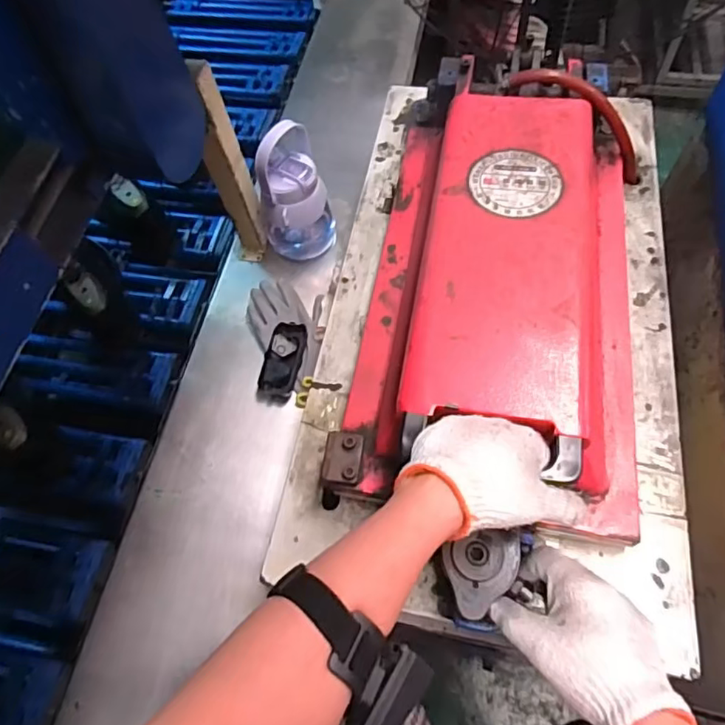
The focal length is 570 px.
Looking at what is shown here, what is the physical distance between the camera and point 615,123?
681 mm

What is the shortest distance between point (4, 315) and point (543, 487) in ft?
1.50

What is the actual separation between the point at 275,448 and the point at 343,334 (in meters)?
0.21

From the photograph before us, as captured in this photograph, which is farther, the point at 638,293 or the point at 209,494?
the point at 209,494

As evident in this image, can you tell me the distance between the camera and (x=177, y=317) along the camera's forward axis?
0.92 m

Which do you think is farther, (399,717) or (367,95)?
(367,95)

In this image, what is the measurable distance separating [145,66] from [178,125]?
0.238 feet

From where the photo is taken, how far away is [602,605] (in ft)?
1.48

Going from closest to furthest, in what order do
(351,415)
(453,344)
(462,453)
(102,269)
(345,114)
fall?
(462,453) < (453,344) < (351,415) < (102,269) < (345,114)

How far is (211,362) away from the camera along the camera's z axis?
32.89 inches

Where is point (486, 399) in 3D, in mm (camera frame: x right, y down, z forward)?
(107, 30, 491)

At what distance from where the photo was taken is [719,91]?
2.380 ft

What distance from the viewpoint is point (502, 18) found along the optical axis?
153.5 cm

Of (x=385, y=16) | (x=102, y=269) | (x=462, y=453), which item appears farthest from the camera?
(x=385, y=16)

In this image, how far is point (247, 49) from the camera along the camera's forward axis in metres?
1.22

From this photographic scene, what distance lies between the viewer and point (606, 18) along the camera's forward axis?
189.7cm

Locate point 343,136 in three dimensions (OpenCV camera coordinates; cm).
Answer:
(-3.5, -42.3, 101.5)

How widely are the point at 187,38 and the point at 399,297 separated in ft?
3.27

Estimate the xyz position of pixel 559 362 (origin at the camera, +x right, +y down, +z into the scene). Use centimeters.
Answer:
(17.2, -0.1, 49.4)

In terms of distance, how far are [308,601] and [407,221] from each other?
477 mm

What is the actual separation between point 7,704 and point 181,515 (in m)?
0.28

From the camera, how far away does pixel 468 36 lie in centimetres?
157.8

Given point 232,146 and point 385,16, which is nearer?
point 232,146
